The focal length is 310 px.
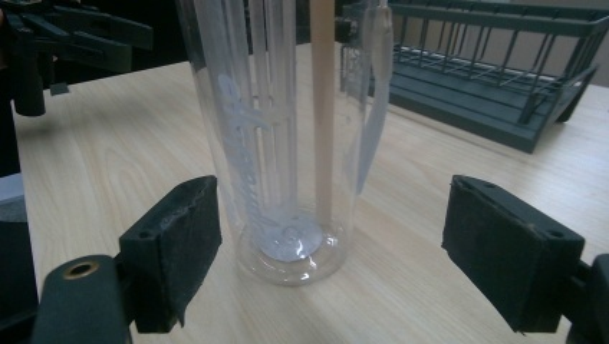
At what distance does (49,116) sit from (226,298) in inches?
13.36

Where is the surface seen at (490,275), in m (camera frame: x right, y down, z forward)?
(0.047, 0.026, 0.079)

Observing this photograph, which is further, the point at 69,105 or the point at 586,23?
the point at 69,105

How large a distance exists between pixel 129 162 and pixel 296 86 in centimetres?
21.9

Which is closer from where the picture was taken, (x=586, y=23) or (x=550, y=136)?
(x=586, y=23)

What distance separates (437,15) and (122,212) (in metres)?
0.32

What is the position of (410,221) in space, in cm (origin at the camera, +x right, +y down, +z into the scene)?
(7.1, 3.3, 20.9)

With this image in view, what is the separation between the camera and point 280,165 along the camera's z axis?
0.13 metres

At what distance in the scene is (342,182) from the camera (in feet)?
0.48

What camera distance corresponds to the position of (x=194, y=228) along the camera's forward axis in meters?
0.08

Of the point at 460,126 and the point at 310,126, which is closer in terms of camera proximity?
the point at 310,126

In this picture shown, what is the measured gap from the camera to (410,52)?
41.5 cm

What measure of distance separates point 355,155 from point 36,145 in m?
0.32

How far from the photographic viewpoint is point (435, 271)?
6.92 inches

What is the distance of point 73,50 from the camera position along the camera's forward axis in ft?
0.81

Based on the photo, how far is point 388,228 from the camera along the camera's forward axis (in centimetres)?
20.3

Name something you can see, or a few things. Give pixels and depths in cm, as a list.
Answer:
- basket (494, 79): 33.1 cm
- tumbler (287, 136): 12.5 cm

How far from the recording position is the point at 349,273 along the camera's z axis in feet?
0.58
